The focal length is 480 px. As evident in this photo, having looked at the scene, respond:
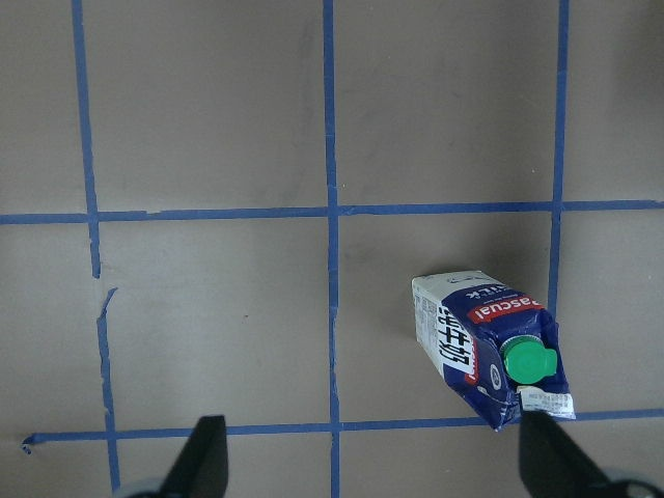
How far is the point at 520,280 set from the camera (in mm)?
519

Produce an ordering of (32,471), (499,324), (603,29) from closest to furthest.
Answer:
(499,324) → (603,29) → (32,471)

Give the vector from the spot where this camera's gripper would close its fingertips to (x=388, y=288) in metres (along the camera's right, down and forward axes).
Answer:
(0.043, -0.014, 0.354)

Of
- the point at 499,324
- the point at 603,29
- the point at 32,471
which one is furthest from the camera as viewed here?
the point at 32,471

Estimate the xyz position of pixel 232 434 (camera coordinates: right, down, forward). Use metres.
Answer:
(-0.116, 0.208, 0.529)

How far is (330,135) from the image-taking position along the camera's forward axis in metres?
0.487

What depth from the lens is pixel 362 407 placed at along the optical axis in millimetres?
531

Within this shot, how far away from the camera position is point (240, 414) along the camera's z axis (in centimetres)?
52.6

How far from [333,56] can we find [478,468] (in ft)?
1.570

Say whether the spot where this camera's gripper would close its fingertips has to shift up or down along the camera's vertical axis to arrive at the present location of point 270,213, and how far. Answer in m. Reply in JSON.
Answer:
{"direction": "up", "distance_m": 0.094}

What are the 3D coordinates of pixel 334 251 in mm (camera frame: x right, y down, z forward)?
(-4, 6, 505)

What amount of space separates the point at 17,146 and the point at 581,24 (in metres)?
0.579

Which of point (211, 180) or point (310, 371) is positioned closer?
point (211, 180)

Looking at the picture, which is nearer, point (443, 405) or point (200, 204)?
point (200, 204)

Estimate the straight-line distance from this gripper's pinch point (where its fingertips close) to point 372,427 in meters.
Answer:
0.403

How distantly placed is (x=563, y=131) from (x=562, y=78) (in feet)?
0.175

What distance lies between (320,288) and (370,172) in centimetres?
13.3

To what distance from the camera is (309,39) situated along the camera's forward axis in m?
0.473

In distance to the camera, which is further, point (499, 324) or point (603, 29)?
point (603, 29)

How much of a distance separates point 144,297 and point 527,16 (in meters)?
0.485

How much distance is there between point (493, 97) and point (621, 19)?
0.498 feet

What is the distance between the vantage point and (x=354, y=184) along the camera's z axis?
19.52 inches

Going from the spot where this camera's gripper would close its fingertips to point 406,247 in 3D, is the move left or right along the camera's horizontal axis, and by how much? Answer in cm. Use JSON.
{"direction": "right", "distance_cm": 6.1}

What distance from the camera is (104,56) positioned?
46.7 centimetres

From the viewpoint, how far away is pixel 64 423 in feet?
1.703

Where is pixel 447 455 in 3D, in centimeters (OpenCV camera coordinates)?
(12.4, 23.9, 54.4)

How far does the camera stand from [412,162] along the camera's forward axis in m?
0.495
